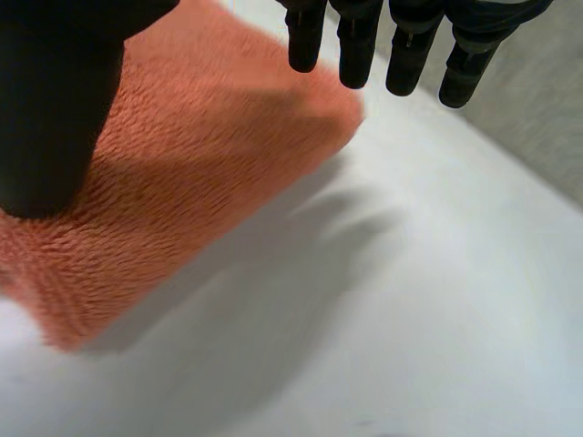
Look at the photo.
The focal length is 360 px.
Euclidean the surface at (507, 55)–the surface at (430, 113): 152 mm
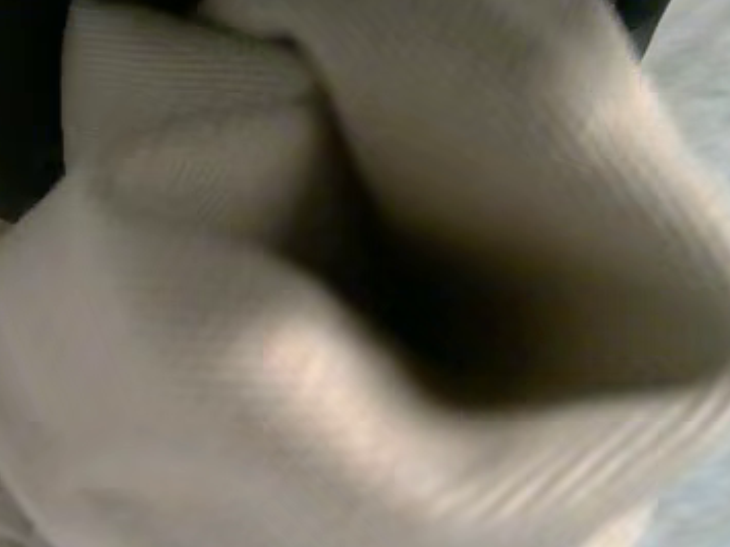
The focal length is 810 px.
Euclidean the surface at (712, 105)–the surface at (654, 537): 295 mm
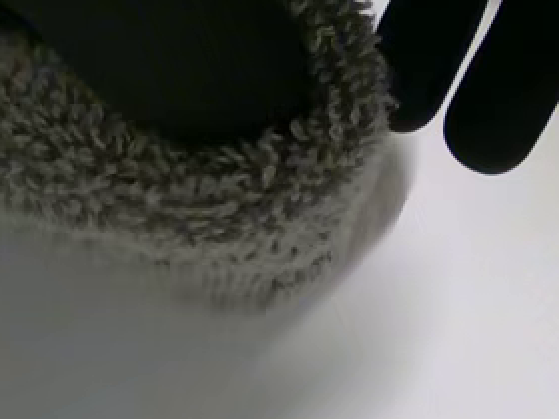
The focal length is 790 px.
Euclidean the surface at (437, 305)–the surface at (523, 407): 53 mm
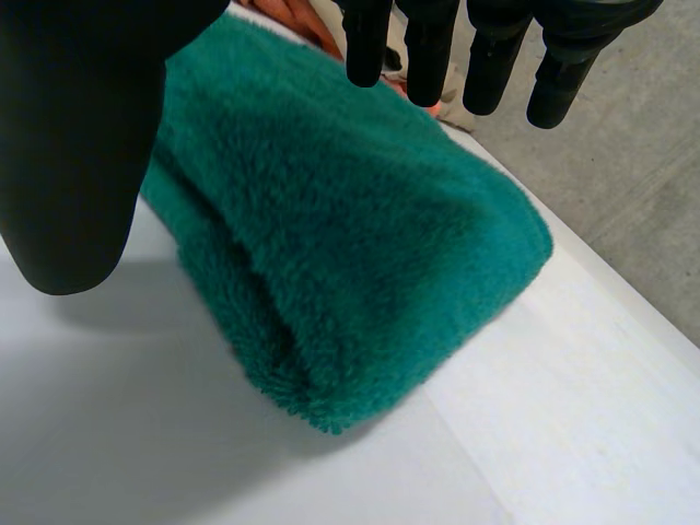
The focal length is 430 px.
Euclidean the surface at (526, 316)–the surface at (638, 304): 336 mm
